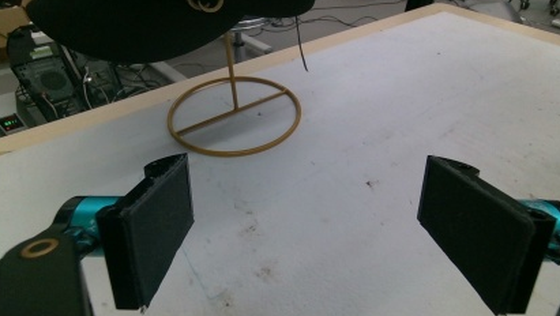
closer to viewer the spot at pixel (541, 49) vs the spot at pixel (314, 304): The spot at pixel (314, 304).
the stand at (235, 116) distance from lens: 358 millimetres.
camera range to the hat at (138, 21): 204 millimetres.
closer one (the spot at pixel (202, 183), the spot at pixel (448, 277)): The spot at pixel (448, 277).
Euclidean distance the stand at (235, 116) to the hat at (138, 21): 167 millimetres.
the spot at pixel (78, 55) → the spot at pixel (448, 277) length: 1623 millimetres.
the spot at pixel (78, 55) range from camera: 1327 millimetres.
